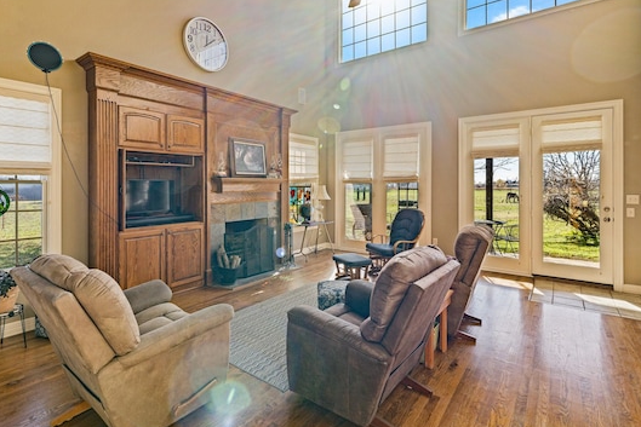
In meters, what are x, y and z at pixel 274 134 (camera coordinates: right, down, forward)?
(-0.79, -1.33, 5.54)

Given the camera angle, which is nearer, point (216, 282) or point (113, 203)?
point (113, 203)

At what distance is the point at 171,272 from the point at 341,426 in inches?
115

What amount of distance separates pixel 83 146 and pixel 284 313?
9.20 feet

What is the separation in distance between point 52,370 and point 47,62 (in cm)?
280

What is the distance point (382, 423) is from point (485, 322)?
2111 millimetres

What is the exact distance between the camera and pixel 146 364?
173 cm

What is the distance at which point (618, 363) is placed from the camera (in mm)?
2861

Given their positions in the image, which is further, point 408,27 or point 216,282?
point 408,27

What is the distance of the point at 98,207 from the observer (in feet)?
11.2

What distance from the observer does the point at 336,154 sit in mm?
7097

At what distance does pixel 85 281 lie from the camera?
1575 millimetres

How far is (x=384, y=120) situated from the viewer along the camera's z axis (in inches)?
255

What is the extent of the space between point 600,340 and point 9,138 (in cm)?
577

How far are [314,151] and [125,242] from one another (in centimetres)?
416

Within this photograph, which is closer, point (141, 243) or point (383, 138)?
point (141, 243)

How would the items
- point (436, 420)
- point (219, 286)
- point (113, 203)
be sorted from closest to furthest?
1. point (436, 420)
2. point (113, 203)
3. point (219, 286)

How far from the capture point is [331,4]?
701cm

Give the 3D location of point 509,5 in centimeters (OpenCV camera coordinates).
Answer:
(299, -332, 531)

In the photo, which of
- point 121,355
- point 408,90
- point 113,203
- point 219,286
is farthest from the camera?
point 408,90

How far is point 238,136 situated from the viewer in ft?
16.3

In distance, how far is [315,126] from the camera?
6.85 m

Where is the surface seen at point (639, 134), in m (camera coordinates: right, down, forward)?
(4.14, -1.04, 4.53)
